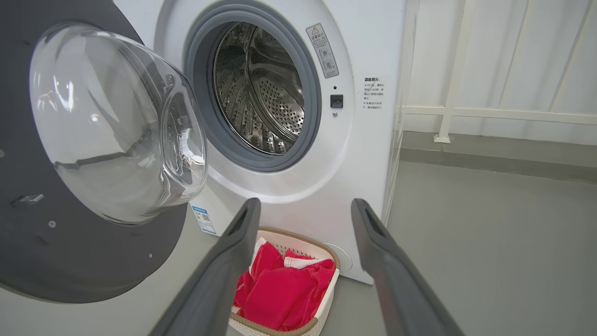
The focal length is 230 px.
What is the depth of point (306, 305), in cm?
49.6
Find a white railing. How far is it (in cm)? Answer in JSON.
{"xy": [448, 111], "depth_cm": 112.2}
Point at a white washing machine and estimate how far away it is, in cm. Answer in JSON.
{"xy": [258, 48], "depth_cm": 81.5}
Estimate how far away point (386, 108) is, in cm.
36.8
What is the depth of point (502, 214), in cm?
81.4
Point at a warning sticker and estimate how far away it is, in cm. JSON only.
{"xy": [315, 33], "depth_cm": 37.4}
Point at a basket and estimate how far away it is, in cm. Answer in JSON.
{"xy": [285, 239], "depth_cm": 63.0}
